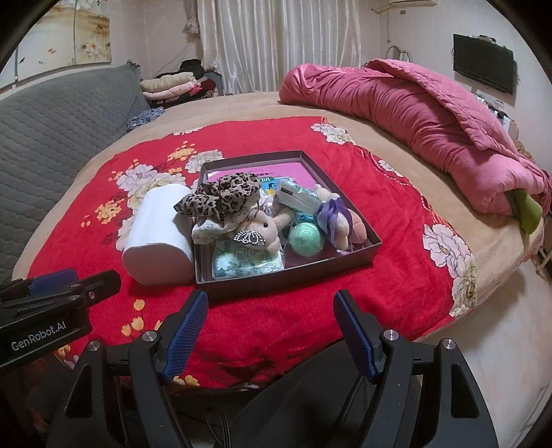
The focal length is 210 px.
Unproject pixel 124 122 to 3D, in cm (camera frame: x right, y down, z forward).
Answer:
(-102.8, -78.7, 105.1)

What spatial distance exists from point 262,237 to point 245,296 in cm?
7.0

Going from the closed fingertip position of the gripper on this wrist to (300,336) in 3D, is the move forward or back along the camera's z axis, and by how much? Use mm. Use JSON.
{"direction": "forward", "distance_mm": 71}

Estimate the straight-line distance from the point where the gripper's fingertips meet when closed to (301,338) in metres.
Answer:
0.102

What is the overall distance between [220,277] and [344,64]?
338.6cm

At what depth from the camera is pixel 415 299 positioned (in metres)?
0.221

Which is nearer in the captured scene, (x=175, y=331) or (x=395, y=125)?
(x=175, y=331)

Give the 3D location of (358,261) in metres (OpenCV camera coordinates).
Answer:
(0.108, 0.031, 0.250)

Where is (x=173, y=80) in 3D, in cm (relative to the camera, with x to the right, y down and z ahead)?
(-89.3, -140.6, 138.0)

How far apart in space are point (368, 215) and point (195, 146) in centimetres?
53.6

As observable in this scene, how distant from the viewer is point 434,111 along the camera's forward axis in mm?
419

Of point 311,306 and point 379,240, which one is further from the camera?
point 379,240

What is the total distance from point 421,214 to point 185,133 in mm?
775

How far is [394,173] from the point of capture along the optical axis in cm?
42.4

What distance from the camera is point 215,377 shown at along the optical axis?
19.4cm

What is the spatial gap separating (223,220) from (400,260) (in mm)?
240

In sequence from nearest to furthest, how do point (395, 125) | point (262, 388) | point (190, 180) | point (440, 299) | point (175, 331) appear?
point (175, 331)
point (262, 388)
point (440, 299)
point (190, 180)
point (395, 125)

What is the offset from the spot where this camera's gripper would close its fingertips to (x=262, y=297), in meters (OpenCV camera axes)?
(-0.012, 0.031, 0.099)

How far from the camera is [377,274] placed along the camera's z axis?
247 mm

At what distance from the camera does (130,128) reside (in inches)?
43.21

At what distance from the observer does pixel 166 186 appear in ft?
0.917

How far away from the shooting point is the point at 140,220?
0.757ft

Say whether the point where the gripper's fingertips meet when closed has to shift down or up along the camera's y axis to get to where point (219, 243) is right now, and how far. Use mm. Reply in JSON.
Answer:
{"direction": "up", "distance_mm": 28}

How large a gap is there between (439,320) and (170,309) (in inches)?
14.90

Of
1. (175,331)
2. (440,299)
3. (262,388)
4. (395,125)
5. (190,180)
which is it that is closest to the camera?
(175,331)

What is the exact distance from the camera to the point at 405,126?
53.9 cm
